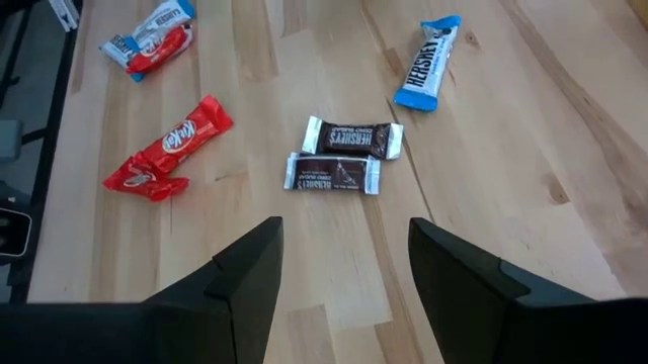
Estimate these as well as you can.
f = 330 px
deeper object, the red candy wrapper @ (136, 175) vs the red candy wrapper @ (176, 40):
the red candy wrapper @ (176, 40)
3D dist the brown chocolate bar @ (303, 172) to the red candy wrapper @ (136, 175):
15.8 centimetres
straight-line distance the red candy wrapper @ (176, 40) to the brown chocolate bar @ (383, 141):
27.0 centimetres
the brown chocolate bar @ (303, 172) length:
7.4 centimetres
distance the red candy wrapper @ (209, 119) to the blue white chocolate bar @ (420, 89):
18.9 centimetres
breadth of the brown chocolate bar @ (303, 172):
2.6 centimetres
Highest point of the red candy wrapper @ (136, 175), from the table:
2.6 centimetres
